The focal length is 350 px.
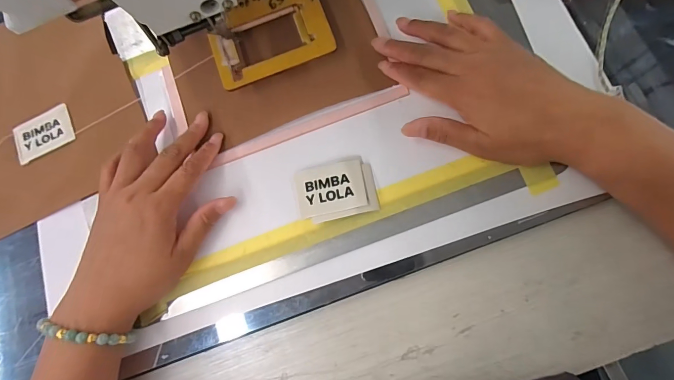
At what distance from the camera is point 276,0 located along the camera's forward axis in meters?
0.322

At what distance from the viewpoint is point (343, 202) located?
0.289 m

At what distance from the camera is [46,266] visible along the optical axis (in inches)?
12.40

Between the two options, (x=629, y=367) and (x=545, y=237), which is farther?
(x=629, y=367)

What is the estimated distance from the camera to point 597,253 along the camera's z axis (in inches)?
11.32

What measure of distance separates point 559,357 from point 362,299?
0.515ft

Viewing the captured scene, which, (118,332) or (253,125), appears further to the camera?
(253,125)

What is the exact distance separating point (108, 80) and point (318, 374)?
33.9cm

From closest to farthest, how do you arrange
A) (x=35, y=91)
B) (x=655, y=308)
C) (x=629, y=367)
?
1. (x=655, y=308)
2. (x=35, y=91)
3. (x=629, y=367)

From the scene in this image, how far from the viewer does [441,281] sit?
0.962ft

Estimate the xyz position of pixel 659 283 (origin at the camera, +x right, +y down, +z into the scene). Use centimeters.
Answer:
(25.3, 7.3, 27.8)

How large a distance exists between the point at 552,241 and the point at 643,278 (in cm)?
7.3

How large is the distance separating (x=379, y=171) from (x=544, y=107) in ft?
0.425

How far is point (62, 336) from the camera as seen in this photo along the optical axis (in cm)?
24.2

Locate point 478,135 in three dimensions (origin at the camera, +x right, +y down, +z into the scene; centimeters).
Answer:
(10.6, -4.1, 26.6)

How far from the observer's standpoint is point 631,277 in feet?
0.923

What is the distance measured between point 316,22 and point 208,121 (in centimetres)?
13.2

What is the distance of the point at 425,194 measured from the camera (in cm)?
29.1

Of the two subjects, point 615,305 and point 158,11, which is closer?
point 158,11

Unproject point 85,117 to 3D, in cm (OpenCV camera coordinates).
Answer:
(-24.4, -7.0, 34.3)

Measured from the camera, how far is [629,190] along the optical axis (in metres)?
0.245

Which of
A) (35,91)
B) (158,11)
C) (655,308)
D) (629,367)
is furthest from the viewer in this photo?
(629,367)

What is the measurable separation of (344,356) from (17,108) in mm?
404
